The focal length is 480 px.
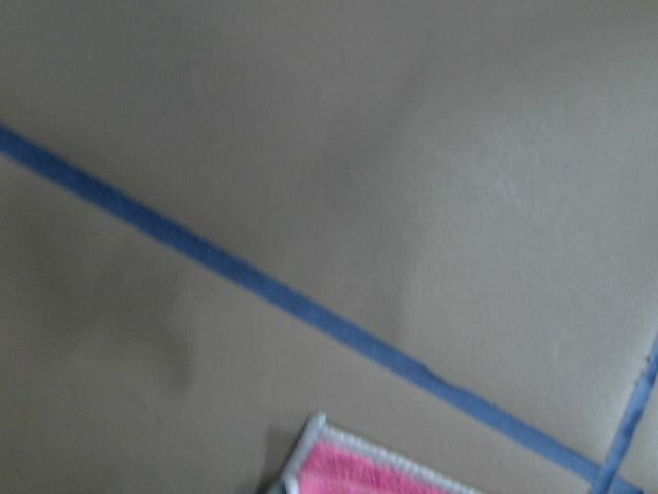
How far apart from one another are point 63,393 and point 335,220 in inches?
5.14

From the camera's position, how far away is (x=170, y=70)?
0.20 m

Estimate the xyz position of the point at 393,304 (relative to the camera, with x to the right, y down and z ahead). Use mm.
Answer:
(29, 25, 218)

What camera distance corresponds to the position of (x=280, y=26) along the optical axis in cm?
21.3

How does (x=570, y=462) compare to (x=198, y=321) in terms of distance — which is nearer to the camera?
(x=198, y=321)

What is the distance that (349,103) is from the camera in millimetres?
218

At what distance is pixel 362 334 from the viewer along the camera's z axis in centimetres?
21.4

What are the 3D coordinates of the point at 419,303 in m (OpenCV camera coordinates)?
(0.042, 0.025, 0.221)

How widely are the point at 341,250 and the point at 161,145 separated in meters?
0.09

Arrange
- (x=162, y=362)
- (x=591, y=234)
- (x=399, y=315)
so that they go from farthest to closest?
(x=591, y=234), (x=399, y=315), (x=162, y=362)

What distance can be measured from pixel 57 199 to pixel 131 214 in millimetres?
28

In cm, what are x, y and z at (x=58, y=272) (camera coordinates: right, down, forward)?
(-10.7, 0.9, 18.9)

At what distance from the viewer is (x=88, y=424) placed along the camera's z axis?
189mm

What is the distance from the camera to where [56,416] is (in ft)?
0.61

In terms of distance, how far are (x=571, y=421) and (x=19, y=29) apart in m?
0.30

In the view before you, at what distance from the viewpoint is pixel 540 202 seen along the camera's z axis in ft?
0.78

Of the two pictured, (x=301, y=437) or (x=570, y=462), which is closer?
(x=301, y=437)

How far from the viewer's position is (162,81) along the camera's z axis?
201 millimetres

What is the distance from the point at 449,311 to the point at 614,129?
0.439 feet

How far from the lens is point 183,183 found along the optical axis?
7.90 inches

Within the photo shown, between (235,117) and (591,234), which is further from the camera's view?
(591,234)

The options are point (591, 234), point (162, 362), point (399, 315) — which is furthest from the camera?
point (591, 234)
